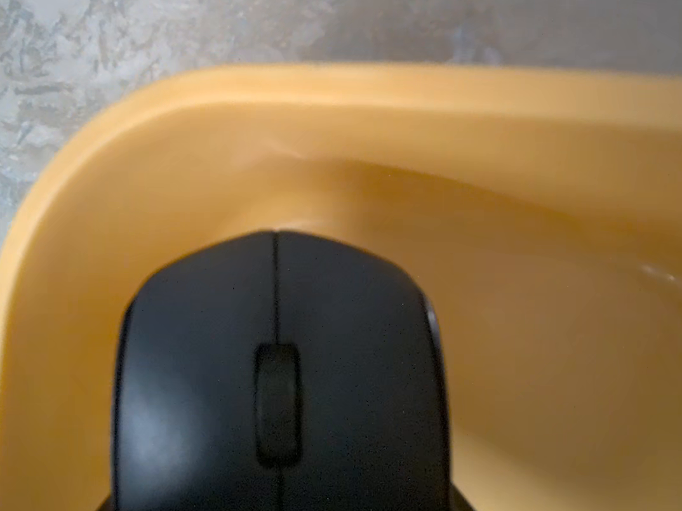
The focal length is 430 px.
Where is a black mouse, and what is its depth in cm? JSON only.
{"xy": [238, 361], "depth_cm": 7.0}
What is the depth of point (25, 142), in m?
0.168
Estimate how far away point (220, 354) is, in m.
0.070
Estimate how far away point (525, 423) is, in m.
0.111
